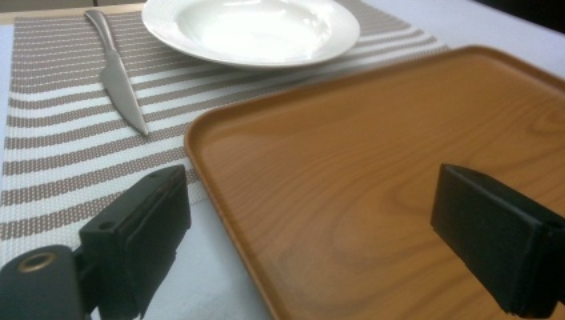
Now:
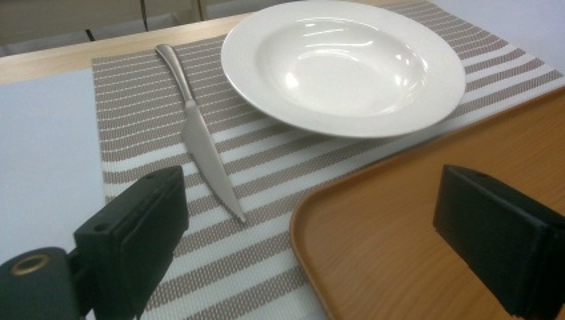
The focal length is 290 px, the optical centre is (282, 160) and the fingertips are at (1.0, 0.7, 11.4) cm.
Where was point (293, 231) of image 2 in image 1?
[188, 140]
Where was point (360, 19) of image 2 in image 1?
out of view
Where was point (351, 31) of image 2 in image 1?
[266, 3]
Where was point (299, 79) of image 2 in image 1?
[218, 37]
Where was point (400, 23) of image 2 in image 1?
out of view
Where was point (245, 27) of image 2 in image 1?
out of view
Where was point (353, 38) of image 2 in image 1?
[268, 7]
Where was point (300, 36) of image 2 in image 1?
[222, 6]
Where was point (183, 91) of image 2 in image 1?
[106, 44]
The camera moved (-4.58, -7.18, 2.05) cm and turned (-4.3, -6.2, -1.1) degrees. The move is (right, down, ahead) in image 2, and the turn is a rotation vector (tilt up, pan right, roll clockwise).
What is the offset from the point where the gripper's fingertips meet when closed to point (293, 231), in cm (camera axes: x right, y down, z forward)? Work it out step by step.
Same point in image 1: (188, 140)
Lens distortion: small
With the camera's turn undone = (188, 140) rotated by (4.3, 6.2, 1.1) degrees = (222, 117)
Parallax in y = 117 − 231 = -114 px
Pixels from centre = 117 − 160 = -43 px
Depth = (focal length × move down − pixels from centre × move ahead) ÷ parallax = (290 × (-7.18) − (-43) × 2.05) ÷ (-114) = (-2082.2 − (-88.15)) ÷ (-114) = -1994.05 ÷ (-114) = 17.5 cm
Right of the camera = (x − centre x) × depth ÷ focal length = (293 − 282) × 17.5 ÷ 290 = 0.7 cm
Down from the camera = (y − centre y) × depth ÷ focal length = (231 − 160) × 17.5 ÷ 290 = 4.3 cm
Offset = (right, down, depth) − fingertips = (0.7, 4.3, 17.5) − (1.0, 0.7, 11.4) = (-0.3, 3.6, 6.1) cm
Between the fingers? no
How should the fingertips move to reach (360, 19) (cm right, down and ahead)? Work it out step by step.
Same point in image 1: out of view, so can't triangulate
Estimated depth ≈ 30.7 cm
Right of the camera = (x − centre x) × depth ÷ focal length = (360 − 282) × 30.7 ÷ 290 = 8.3 cm
Down from the camera = (y − centre y) × depth ÷ focal length = (19 − 160) × 30.7 ÷ 290 = -14.9 cm
Offset = (right, down, depth) − fingertips = (8.3, -14.9, 30.7) − (1.0, 0.7, 11.4) = (7.3, -15.6, 19.3) cm
Between the fingers? no
